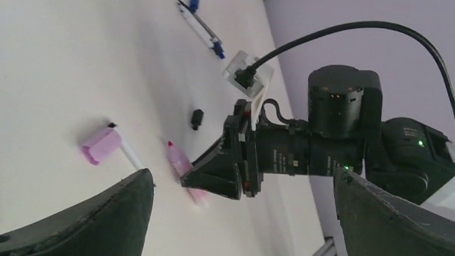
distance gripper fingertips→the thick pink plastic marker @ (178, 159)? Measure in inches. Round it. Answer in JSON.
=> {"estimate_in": 11}
